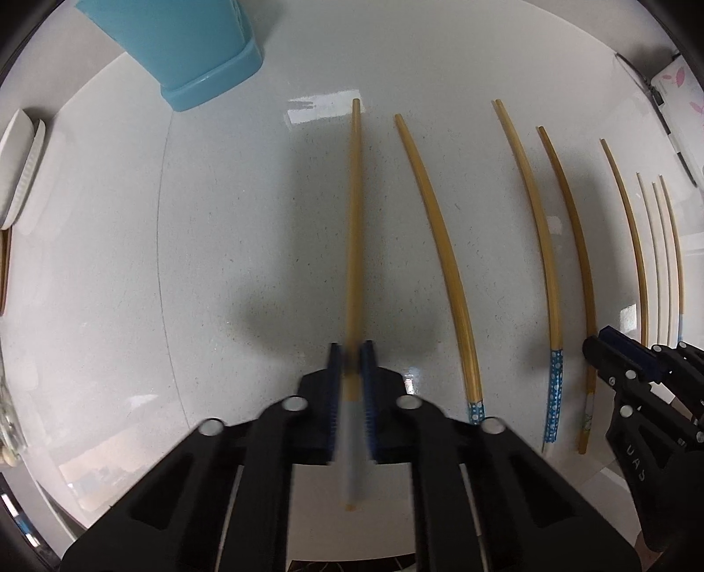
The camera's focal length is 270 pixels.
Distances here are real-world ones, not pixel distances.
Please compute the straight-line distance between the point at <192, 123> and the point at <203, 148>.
The distance is about 2.8 cm.
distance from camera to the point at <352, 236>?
Its depth is about 13.0 cm.
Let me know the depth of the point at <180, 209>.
Depth: 13.2 cm.
